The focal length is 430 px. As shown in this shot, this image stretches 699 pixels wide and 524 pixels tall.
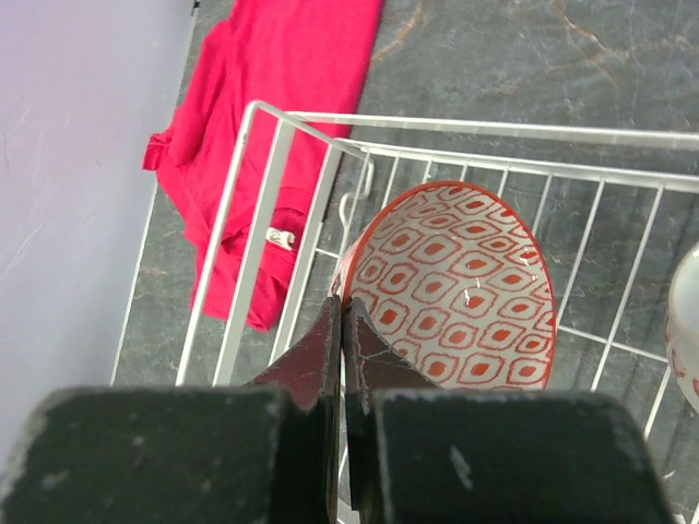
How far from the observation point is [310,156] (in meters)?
0.383

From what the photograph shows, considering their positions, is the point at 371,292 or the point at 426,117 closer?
the point at 371,292

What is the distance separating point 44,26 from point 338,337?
1.964 ft

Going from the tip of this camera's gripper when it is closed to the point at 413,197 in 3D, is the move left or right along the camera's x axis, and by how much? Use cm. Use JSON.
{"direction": "right", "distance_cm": 2.6}

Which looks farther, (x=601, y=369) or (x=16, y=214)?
(x=16, y=214)

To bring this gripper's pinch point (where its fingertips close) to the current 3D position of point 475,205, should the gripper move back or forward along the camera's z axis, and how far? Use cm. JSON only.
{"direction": "forward", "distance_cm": 2.6}

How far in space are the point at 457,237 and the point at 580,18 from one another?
8.23 inches

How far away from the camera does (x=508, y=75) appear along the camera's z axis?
303 millimetres

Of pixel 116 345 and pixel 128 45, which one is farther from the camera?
pixel 116 345

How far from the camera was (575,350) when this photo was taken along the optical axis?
26.5 centimetres

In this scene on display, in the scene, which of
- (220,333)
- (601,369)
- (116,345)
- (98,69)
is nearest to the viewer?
(601,369)

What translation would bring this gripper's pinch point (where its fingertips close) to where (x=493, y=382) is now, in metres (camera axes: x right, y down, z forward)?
(0.064, 0.035, 0.034)

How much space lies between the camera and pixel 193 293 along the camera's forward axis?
1.594 ft

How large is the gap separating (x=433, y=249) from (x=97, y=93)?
0.565 m

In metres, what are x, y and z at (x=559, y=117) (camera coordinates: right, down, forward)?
(0.140, -0.097, 0.281)

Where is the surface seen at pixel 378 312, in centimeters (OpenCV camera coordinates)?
(1.2, 2.0, 17.2)

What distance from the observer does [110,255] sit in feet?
2.057

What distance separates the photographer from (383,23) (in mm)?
371

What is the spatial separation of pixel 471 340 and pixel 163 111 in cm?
59.7

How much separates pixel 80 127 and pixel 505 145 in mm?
532

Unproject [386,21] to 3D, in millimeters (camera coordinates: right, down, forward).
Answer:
(32, -211, 369)

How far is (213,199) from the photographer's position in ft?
1.540

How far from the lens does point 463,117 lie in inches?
12.64

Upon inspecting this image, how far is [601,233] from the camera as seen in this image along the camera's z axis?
0.262 metres

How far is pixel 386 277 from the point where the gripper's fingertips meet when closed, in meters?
0.030

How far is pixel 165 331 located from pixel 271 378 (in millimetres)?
505

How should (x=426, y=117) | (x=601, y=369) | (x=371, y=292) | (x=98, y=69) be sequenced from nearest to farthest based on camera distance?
(x=371, y=292), (x=601, y=369), (x=426, y=117), (x=98, y=69)
